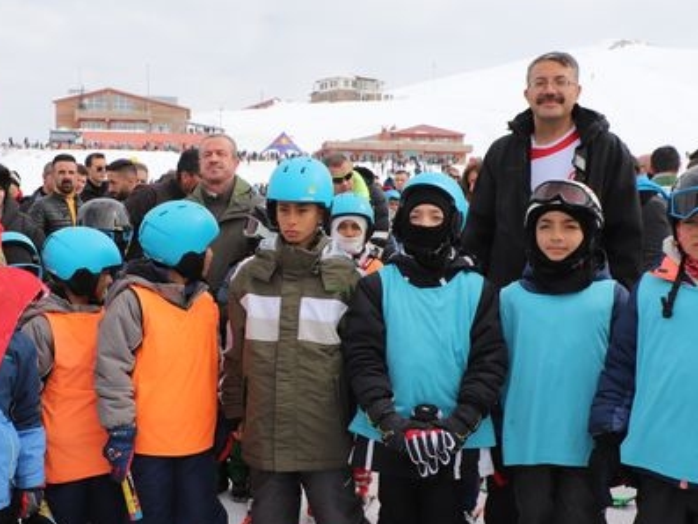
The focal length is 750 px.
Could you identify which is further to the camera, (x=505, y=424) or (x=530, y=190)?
(x=530, y=190)

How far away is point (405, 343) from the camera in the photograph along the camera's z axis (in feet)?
10.00

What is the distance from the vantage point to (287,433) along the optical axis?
308cm

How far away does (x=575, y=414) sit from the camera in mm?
2938

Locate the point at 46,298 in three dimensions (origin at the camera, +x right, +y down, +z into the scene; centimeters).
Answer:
(-135, 16, 322)

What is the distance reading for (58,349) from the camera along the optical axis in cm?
315

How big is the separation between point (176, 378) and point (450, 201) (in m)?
1.38

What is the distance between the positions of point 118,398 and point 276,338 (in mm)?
693

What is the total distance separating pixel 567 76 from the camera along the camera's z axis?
12.1 feet

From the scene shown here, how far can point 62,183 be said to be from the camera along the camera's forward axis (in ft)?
22.3

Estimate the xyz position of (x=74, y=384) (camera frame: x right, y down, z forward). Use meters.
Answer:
(-1.20, 0.54, 3.18)

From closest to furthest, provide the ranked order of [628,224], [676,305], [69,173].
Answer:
[676,305]
[628,224]
[69,173]

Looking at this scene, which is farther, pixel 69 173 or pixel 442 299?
pixel 69 173

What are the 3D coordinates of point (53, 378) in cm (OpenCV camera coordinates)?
(-130, 51, 317)

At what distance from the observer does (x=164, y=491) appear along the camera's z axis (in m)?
3.15

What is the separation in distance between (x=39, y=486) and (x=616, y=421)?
89.3 inches

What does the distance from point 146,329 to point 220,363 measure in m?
0.44

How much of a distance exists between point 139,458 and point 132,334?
1.76 feet

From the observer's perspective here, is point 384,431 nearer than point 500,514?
Yes

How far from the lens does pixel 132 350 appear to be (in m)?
3.06

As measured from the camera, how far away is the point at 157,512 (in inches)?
124

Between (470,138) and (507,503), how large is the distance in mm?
77331

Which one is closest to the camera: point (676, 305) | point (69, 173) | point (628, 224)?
point (676, 305)
